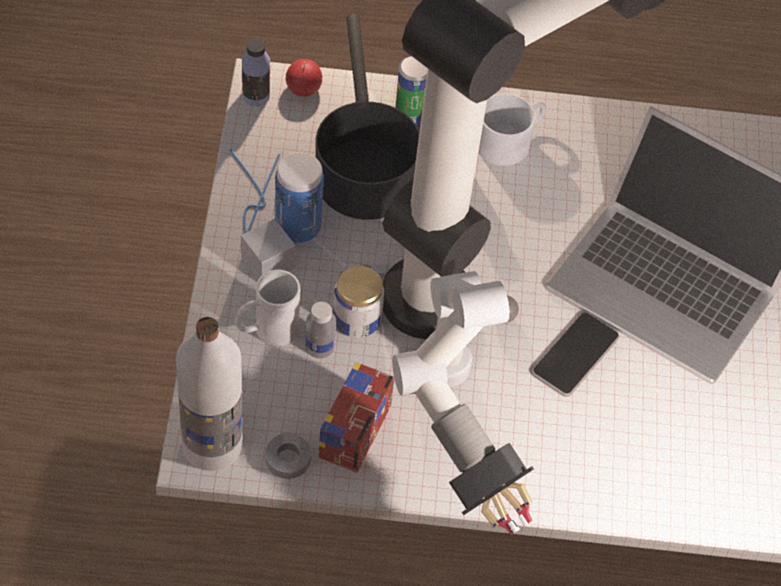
the camera and the surface at column 377, row 294 less than 100 cm apart? No
is the bottle at pixel column 320, row 330 further away than 180 cm from cam Yes
Please report the distance between the lens and the box at pixel column 355, row 417. I need it in cm. 256 cm
